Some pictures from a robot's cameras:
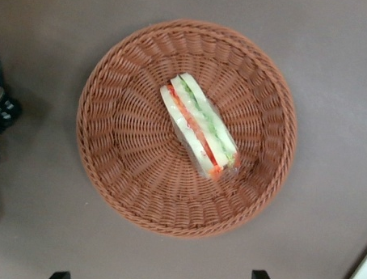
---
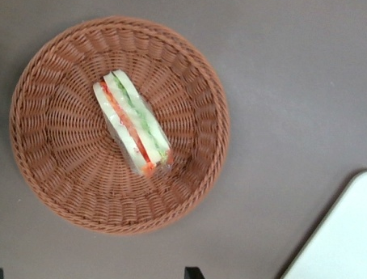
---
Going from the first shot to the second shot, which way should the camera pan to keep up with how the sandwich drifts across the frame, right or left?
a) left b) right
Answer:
a)
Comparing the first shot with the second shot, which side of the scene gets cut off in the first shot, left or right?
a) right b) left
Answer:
a)
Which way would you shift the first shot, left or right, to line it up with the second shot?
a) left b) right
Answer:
a)
